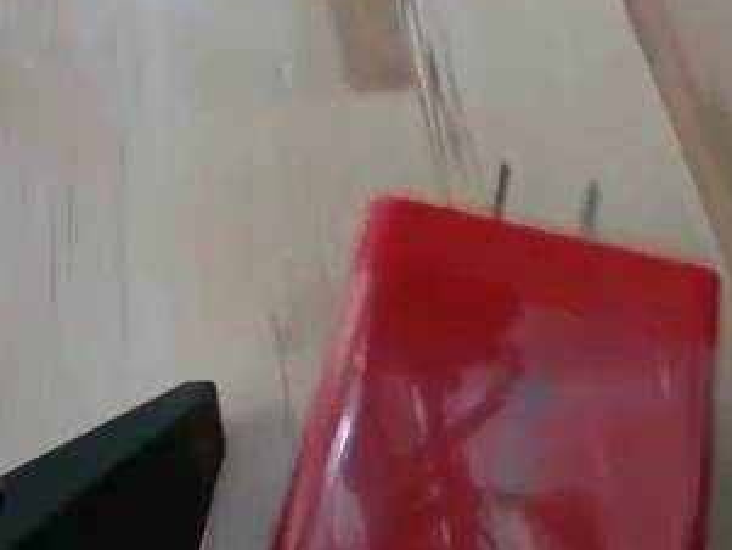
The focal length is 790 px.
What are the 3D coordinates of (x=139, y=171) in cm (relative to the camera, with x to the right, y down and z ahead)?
(-3.5, -1.6, 12.4)

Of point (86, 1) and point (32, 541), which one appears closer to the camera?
point (32, 541)

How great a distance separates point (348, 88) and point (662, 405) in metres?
0.077

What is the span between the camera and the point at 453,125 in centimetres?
12.9

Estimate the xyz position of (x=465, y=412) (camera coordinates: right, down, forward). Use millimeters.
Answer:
(10, 14, 79)

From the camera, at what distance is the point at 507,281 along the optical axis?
8.6 cm

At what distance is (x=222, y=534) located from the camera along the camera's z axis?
9.9 centimetres

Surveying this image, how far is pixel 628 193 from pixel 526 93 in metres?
0.025

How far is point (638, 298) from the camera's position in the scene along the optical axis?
0.085 metres

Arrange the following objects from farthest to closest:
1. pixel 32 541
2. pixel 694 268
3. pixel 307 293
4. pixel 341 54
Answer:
pixel 341 54, pixel 307 293, pixel 694 268, pixel 32 541

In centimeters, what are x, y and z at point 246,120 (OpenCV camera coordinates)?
(-1.9, -2.5, 12.9)

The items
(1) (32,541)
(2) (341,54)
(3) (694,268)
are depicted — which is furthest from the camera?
(2) (341,54)

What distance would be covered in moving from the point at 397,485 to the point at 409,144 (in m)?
0.066

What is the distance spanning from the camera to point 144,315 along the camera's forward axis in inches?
4.43

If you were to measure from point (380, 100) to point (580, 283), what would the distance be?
58 mm

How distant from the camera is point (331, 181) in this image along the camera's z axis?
124 millimetres

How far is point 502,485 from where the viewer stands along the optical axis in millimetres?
76

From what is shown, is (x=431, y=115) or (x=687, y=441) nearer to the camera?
(x=687, y=441)

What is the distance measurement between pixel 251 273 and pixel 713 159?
0.254ft

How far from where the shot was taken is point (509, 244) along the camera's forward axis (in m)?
0.088

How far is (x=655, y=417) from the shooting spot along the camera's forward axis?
0.259ft

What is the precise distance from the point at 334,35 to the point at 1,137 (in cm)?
5.6

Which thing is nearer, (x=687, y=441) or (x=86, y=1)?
(x=687, y=441)
